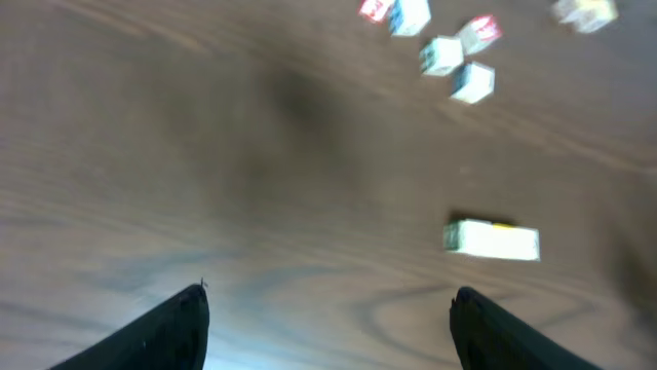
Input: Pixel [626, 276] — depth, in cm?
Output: 40.3
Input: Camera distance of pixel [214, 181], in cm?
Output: 30.4
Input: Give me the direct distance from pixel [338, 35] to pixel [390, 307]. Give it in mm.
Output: 295
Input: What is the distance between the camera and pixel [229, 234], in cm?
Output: 29.8
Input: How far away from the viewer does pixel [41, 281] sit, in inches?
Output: 10.1
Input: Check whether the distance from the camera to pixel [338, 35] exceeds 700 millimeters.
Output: Nope.
